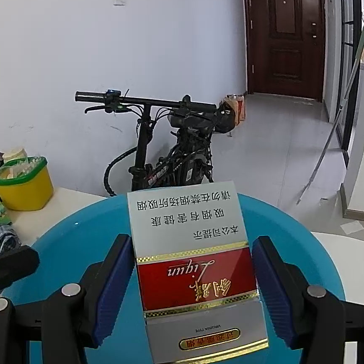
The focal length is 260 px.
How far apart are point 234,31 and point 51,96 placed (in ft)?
9.122

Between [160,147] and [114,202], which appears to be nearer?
[114,202]

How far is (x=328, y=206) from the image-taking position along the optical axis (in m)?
1.524

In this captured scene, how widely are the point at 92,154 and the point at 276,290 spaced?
3.880 feet

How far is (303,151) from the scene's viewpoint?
218.7cm

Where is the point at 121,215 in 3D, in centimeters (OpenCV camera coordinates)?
(-8.6, 4.7, 35.5)

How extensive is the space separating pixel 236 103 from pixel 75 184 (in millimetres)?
2076

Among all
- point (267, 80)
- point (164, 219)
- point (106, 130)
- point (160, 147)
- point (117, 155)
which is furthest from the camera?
point (267, 80)

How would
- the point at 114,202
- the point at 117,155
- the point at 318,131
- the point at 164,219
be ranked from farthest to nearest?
the point at 318,131 → the point at 117,155 → the point at 114,202 → the point at 164,219

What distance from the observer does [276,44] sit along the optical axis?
322.9cm

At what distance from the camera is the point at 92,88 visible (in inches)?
41.94

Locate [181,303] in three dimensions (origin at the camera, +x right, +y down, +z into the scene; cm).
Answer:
(0.0, 5.3, 10.4)

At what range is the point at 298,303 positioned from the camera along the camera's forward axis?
0.225 feet

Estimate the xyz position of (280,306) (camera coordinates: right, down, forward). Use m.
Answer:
(0.033, 0.042, 0.075)

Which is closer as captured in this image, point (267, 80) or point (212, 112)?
point (212, 112)

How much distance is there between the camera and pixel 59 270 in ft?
0.946

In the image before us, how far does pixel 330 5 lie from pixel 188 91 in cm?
235.9

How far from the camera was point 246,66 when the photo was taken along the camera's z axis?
11.790 ft

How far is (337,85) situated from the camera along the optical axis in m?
2.489

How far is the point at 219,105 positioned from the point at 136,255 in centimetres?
279.4

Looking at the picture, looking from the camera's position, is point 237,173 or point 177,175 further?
point 237,173

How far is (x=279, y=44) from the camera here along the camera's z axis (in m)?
3.210

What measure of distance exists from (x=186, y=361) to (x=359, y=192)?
1.580 meters
